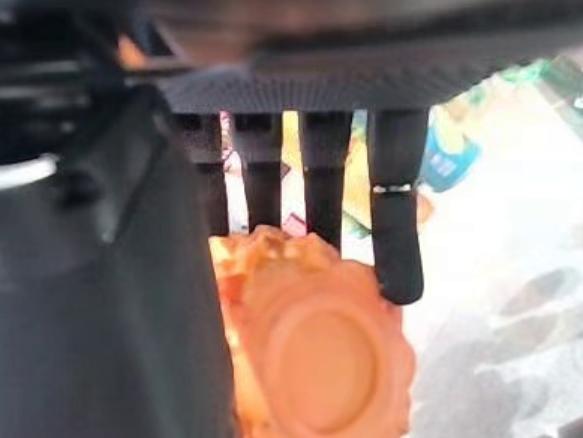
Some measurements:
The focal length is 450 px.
Report the depth value at the spot at (x=111, y=383).
A. 59 millimeters B. 30 millimeters C. 21 millimeters D. 42 millimeters
A. 59 millimeters

Is the spot at (x=111, y=158) out past 70 millimeters from the camera?
A. No B. Yes
A. No

Estimate how far from the lens the spot at (x=462, y=390) is.
A. 203 millimeters B. 507 millimeters C. 321 millimeters D. 803 millimeters
C. 321 millimeters

Give the 3D distance separating the spot at (x=549, y=206) and the spot at (x=158, y=302).
A. 376 millimeters B. 667 millimeters C. 1181 millimeters
A. 376 millimeters

Depth of the spot at (x=300, y=413) from the viewer?
A. 346 millimeters B. 113 millimeters C. 65 millimeters D. 198 millimeters
B. 113 millimeters

